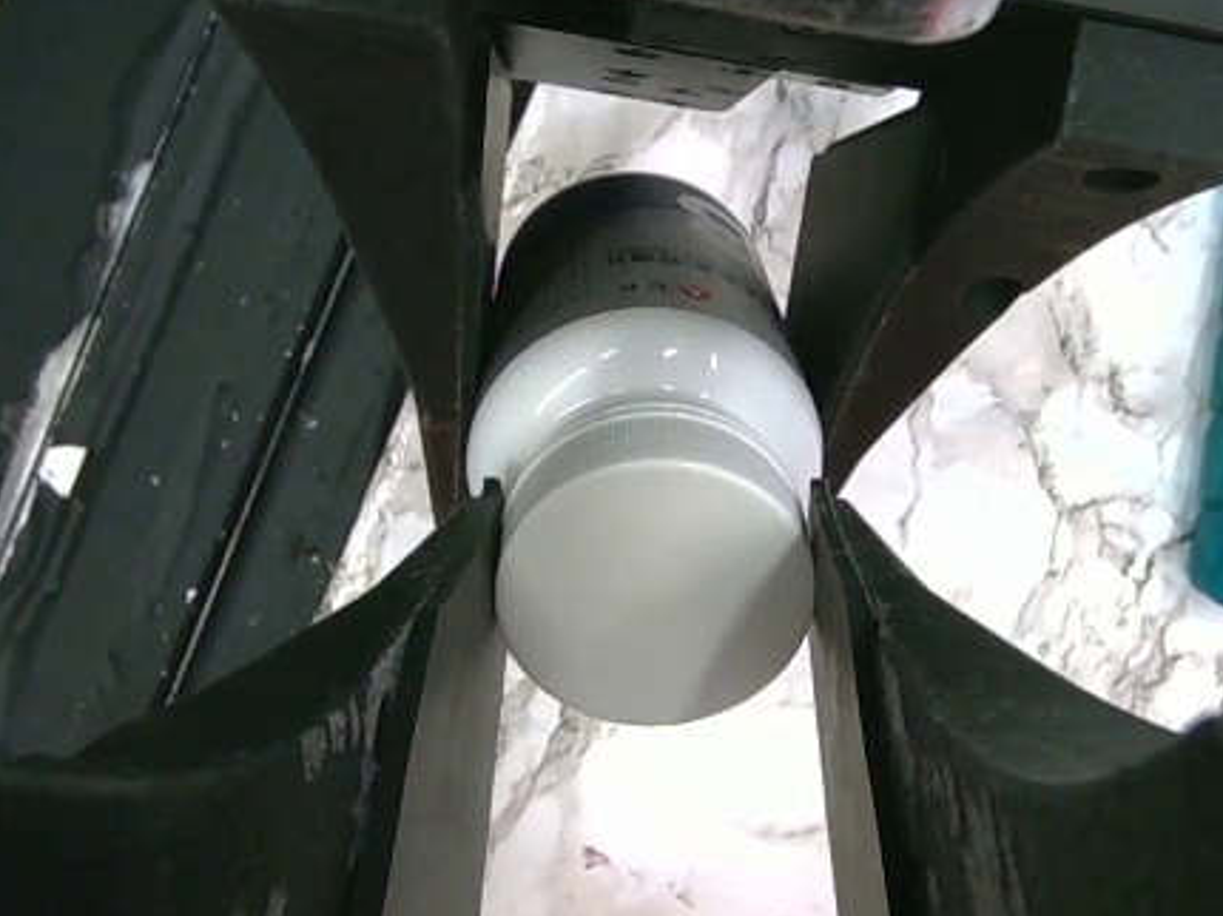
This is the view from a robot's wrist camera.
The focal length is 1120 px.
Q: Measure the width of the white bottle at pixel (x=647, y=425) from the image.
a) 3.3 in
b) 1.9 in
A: b) 1.9 in
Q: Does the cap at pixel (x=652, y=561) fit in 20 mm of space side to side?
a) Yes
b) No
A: b) No
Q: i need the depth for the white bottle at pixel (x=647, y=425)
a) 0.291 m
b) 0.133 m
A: b) 0.133 m
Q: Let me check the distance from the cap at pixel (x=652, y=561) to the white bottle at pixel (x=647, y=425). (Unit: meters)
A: 0.016 m
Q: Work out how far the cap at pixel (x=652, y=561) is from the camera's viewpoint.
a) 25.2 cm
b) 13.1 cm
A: b) 13.1 cm
